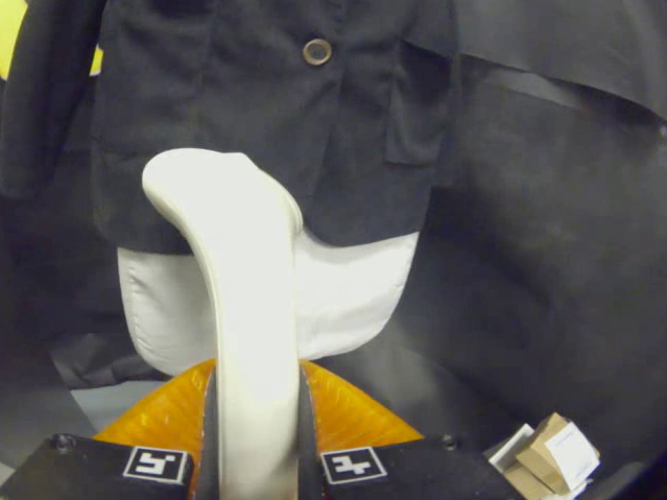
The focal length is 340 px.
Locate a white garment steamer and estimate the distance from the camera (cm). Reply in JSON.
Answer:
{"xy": [239, 287], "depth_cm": 12.1}

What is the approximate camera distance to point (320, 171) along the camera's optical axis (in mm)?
273

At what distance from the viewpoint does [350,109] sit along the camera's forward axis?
0.269 meters

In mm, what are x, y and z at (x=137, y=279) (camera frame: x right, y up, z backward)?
(-144, -27, -224)

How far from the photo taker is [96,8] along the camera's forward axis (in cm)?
14.9

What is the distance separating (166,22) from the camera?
0.537 feet

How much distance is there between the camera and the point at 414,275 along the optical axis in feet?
2.470

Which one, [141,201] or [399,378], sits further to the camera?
[399,378]

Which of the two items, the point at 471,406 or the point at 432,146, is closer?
the point at 432,146

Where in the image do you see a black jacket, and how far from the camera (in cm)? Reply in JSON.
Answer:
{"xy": [255, 46], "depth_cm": 20.5}

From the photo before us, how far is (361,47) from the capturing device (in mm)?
250

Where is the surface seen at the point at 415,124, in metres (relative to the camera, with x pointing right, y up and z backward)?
(0.086, 0.138, -0.310)

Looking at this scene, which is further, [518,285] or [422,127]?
[518,285]

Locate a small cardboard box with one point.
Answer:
[553,459]

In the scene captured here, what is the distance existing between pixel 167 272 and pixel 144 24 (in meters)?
0.213

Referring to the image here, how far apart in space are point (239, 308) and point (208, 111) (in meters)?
0.170

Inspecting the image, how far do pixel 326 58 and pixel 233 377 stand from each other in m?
0.252

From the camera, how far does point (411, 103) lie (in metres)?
0.300

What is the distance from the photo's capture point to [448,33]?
11.39 inches

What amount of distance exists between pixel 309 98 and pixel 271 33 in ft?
0.219

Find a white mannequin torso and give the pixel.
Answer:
[354, 291]
